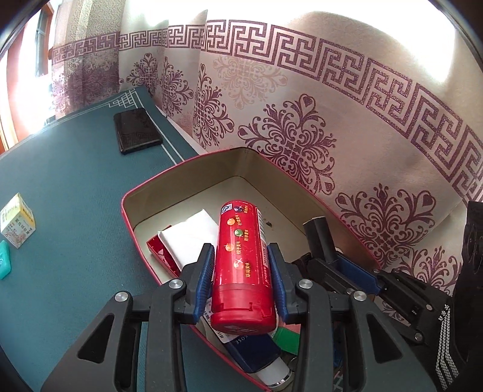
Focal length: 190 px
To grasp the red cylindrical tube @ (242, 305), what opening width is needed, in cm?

3.1 cm, roughly.

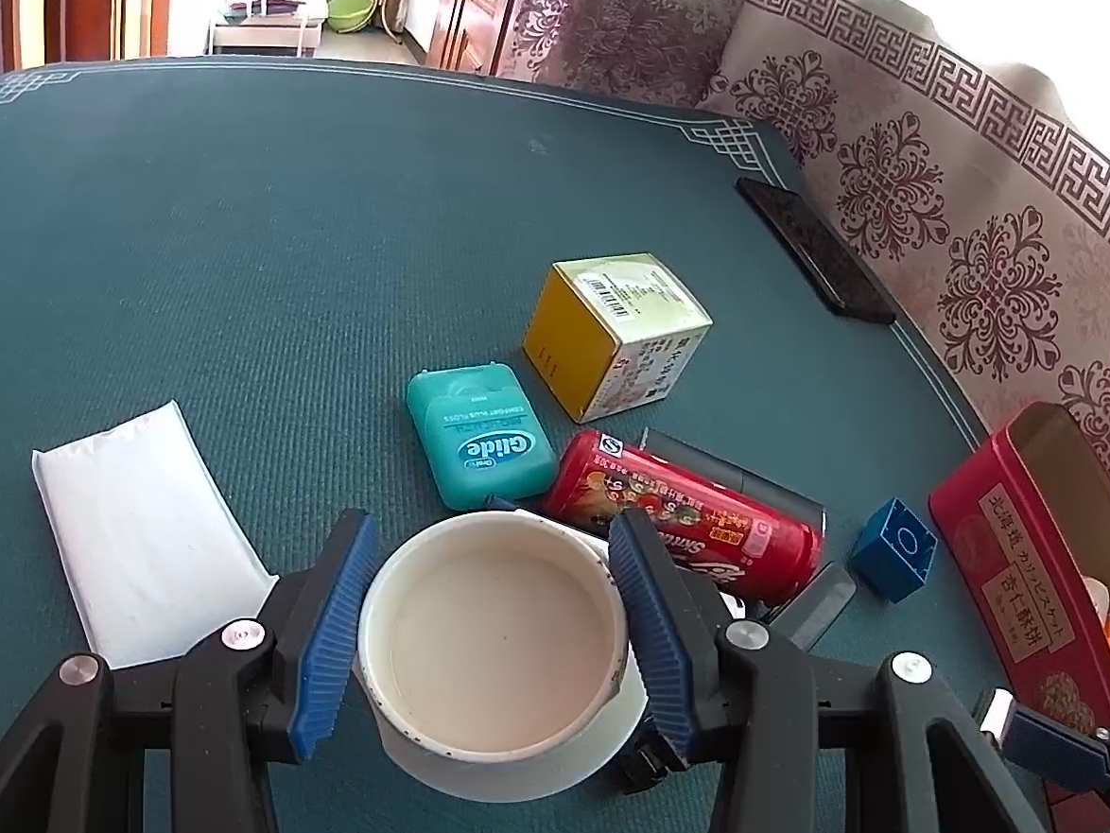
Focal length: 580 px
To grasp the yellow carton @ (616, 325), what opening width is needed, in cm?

6.7 cm, roughly.

